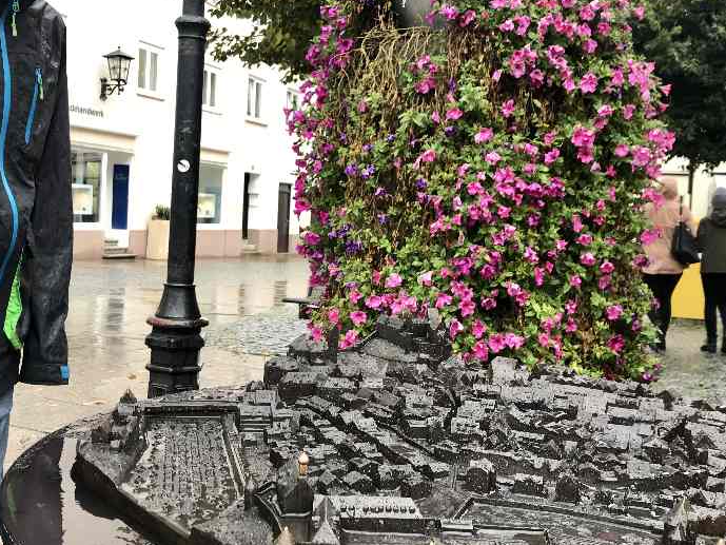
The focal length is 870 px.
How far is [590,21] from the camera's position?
424 cm

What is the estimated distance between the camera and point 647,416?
249 cm

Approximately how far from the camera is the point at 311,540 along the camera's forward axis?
1.58 m

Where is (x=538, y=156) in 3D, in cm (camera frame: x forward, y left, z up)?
(416, -84, 55)

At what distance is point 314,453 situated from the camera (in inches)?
82.3

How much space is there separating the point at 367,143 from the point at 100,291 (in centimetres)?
913

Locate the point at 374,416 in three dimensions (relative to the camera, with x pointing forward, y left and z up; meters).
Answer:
(2.38, -0.03, -0.39)

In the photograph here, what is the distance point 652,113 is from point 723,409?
224 cm

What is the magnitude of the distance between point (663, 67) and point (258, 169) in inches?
469

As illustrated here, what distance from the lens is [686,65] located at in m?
17.4

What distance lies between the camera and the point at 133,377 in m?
6.72

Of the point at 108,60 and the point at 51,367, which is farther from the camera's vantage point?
the point at 108,60

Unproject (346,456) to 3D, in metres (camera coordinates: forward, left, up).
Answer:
(2.09, 0.04, -0.44)

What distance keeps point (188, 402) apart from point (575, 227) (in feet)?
7.65

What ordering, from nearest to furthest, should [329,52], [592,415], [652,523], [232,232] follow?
[652,523], [592,415], [329,52], [232,232]

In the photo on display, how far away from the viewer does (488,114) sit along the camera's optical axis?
13.6ft

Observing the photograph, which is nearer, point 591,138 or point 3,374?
point 3,374

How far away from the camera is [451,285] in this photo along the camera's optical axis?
13.7 ft

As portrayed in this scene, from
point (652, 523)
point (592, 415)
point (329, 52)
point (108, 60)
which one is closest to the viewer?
point (652, 523)

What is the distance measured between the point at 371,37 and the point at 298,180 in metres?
0.92

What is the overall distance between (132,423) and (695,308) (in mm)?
11336

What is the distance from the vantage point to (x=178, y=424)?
8.18 feet

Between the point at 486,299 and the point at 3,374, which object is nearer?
the point at 3,374
